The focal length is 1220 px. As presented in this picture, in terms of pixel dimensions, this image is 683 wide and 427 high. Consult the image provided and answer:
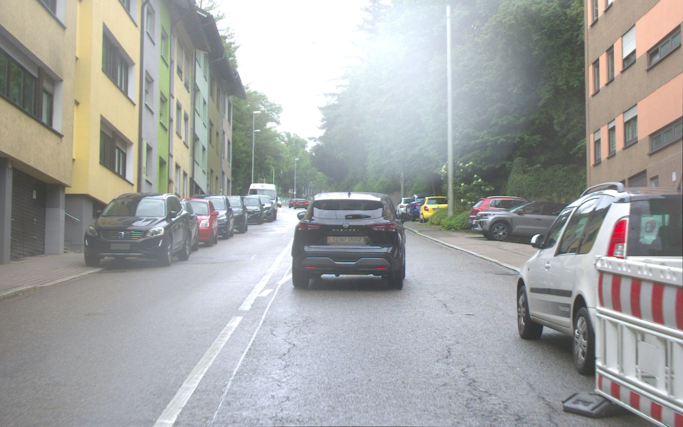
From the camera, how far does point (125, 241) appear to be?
1049 inches

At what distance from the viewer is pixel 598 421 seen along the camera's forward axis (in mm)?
8333

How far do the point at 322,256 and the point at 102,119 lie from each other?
1731 cm

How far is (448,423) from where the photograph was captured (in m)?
8.30

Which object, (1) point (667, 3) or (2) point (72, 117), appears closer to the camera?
(2) point (72, 117)

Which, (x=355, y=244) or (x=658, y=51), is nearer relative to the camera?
(x=355, y=244)

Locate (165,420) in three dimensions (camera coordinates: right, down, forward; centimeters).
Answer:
(-121, 146, 846)

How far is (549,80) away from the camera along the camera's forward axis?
57070 millimetres

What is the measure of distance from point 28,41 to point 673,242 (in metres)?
21.6

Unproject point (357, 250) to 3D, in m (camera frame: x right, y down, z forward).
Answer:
(0.28, 0.64, 19.02)

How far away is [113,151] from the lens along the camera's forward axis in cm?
3801

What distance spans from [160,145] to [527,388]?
37990 millimetres

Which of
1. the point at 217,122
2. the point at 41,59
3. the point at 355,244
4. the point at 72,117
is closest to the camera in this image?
the point at 355,244

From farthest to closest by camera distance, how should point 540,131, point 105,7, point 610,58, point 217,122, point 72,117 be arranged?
1. point 217,122
2. point 540,131
3. point 610,58
4. point 105,7
5. point 72,117

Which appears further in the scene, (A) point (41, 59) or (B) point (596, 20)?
(B) point (596, 20)

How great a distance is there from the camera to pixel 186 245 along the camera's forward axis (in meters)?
28.4

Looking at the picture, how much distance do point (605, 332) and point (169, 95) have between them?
4122cm

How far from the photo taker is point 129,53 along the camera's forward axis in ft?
130

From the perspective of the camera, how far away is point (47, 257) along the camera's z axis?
29274 millimetres

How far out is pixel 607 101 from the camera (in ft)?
152

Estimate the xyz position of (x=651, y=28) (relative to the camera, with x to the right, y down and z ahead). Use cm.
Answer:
(1023, -587, 3987)

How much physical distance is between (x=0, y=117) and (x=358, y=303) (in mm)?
9846

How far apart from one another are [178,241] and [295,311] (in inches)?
463
